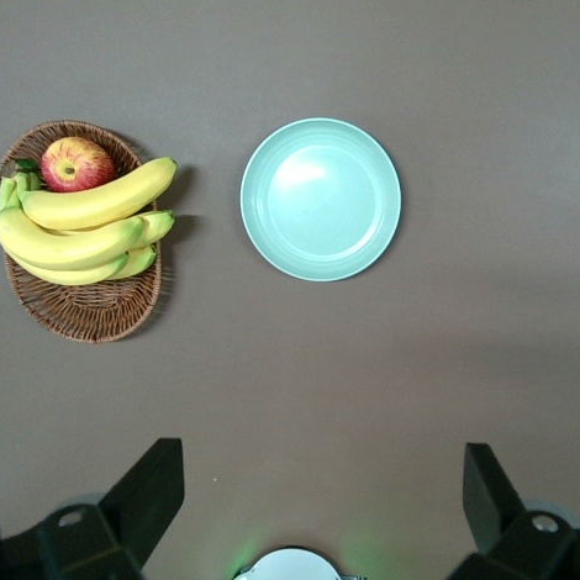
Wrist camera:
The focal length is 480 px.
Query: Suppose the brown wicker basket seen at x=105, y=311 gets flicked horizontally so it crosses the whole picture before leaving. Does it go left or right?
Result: right
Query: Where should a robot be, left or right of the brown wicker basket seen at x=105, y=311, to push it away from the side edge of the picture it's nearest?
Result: left
